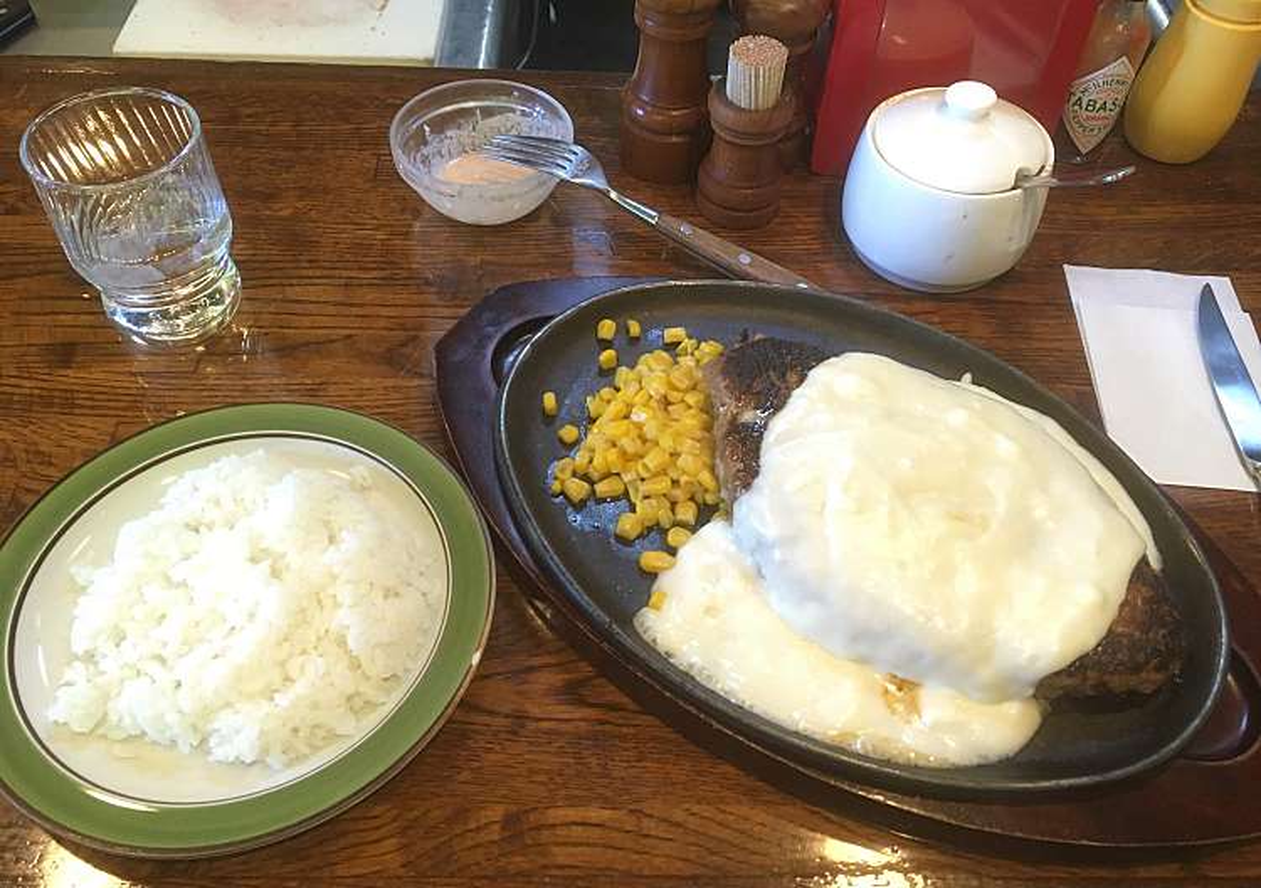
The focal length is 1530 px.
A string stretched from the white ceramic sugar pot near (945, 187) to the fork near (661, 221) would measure 12.8 cm.
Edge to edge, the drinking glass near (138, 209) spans 7.2 cm.
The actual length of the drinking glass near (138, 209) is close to 11.5 cm.
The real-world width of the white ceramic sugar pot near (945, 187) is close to 9.2 cm.
